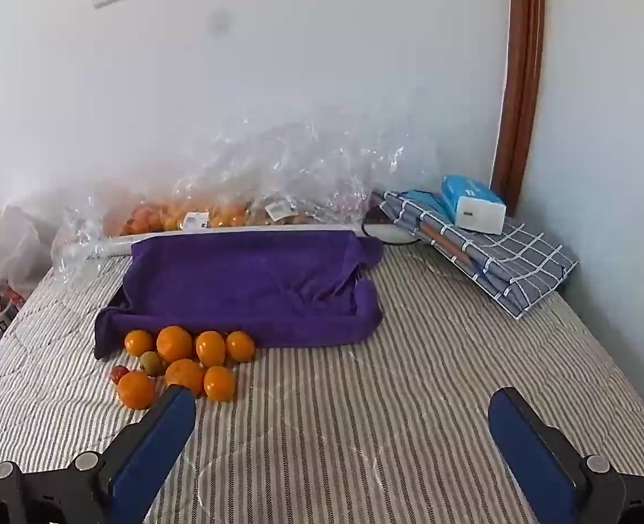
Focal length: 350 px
The surface at <54, 249> has a depth from the camera of 46.6 cm.
The surface at <309, 267> sits 49.3 cm from the camera.
From the lens, the surface at <192, 510> is about 21.2 cm away.
Looking through the camera, the surface at <329, 171> is about 58.1 cm away.
The surface at <609, 314> lies at roughly 41.2 cm from the camera.
From the lens, the surface at <79, 226> is about 50.4 cm away.
